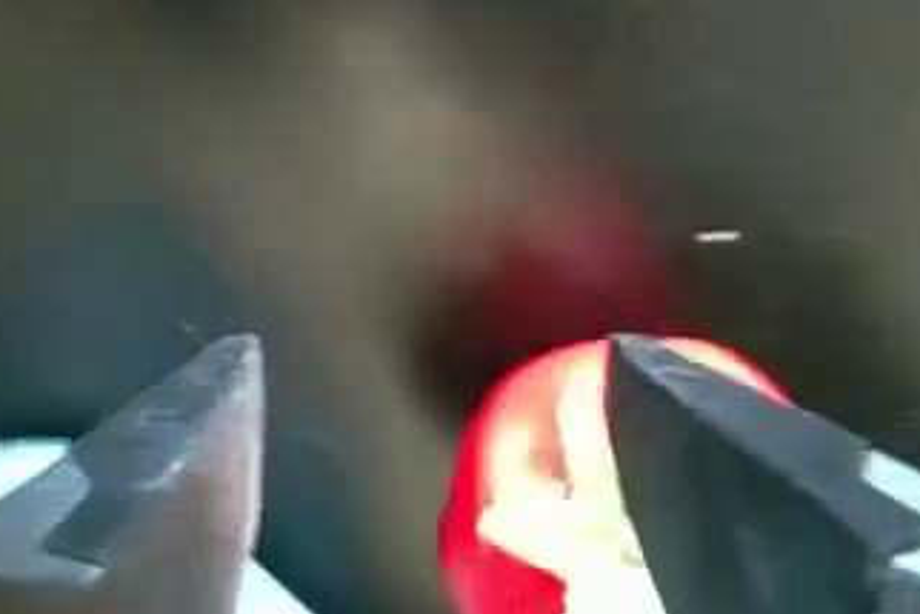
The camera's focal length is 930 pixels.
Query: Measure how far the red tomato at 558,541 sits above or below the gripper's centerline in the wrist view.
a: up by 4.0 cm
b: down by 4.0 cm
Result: b
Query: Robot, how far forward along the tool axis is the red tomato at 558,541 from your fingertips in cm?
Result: 2.0 cm
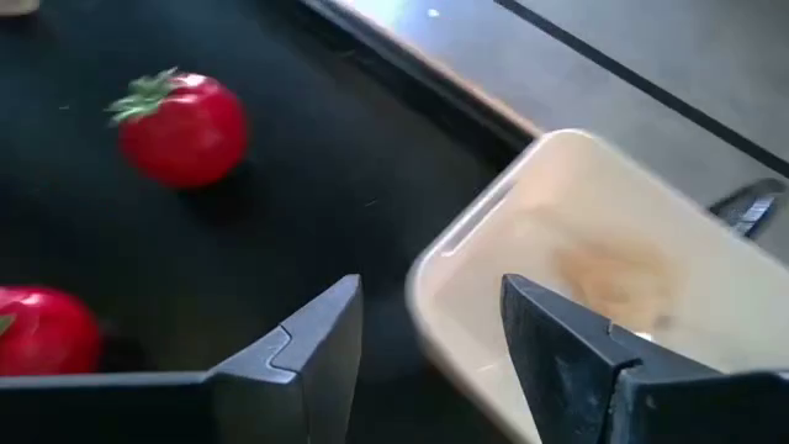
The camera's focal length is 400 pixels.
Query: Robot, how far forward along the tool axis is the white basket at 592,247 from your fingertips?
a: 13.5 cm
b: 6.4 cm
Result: a
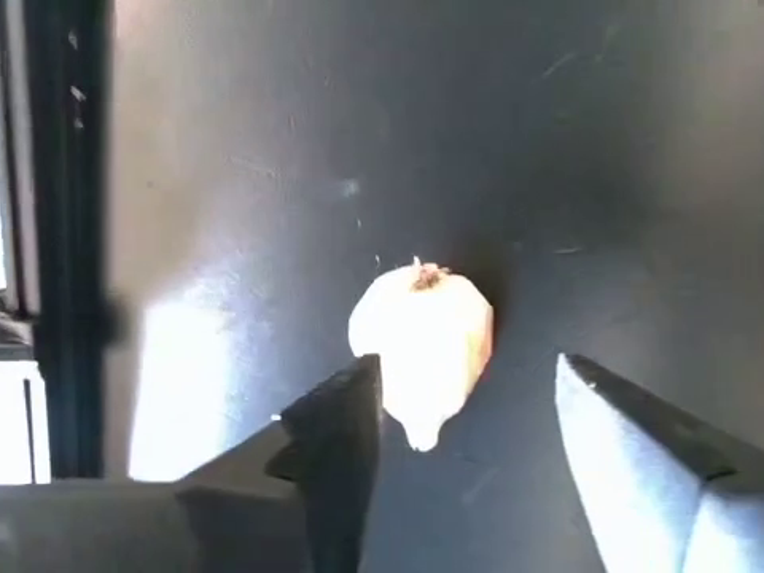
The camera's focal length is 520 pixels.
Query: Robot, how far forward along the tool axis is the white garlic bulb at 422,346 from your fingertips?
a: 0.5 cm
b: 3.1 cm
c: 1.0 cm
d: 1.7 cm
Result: b
